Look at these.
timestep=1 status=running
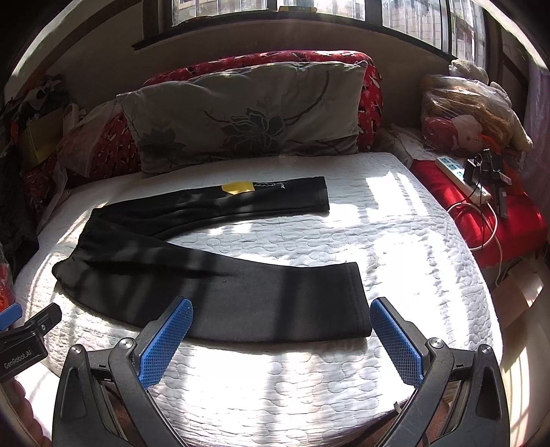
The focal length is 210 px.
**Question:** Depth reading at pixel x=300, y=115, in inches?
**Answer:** About 17.5 in.

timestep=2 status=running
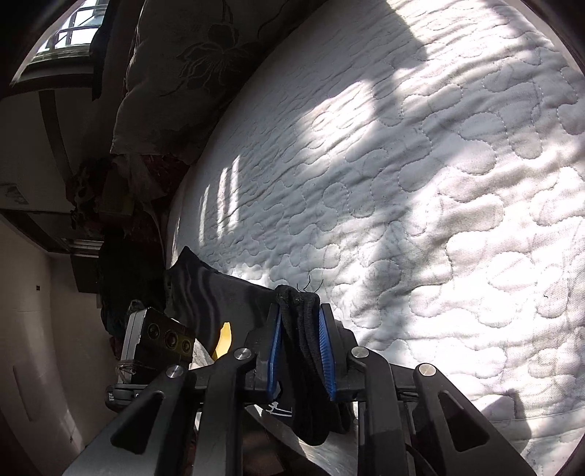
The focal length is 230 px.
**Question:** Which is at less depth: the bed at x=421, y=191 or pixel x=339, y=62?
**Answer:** Closer: the bed at x=421, y=191

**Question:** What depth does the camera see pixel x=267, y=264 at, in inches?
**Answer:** Looks like 7.6 in.

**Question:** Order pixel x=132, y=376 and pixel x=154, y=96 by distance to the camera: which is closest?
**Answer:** Should be pixel x=132, y=376.

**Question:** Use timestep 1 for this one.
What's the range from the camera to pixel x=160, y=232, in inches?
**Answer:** 12.1 in.

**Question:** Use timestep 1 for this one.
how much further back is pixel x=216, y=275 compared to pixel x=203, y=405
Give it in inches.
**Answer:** That's about 3.7 in.

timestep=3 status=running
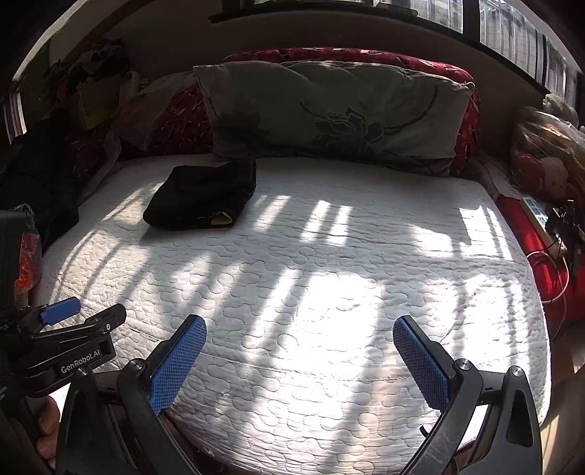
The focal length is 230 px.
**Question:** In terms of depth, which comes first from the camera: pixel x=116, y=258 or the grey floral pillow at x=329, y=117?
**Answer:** Pixel x=116, y=258, it seems.

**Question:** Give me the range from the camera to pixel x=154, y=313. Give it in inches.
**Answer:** 9.5 in from the camera.

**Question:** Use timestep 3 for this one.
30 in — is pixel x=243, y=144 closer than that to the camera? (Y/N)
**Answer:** Y.

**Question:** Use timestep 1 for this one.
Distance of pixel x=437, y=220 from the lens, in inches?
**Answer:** Maybe 13.3 in.

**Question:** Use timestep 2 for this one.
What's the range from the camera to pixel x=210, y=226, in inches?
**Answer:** 12.3 in, roughly.

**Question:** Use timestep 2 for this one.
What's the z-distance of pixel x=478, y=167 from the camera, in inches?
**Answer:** Looks like 2.7 in.

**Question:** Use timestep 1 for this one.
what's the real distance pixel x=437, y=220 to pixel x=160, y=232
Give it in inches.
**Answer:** About 20.1 in apart.

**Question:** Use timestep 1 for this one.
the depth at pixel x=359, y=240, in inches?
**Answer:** Roughly 12.1 in from the viewpoint.

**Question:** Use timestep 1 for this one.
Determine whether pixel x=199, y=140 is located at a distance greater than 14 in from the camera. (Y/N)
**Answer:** Y.

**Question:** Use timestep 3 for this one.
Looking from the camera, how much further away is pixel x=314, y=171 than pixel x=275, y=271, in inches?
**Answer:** Roughly 6.7 in.

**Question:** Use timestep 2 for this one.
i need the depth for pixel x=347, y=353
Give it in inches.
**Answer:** The depth is 3.1 in.

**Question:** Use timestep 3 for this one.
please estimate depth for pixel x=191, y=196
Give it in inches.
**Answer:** Depth: 12.8 in.

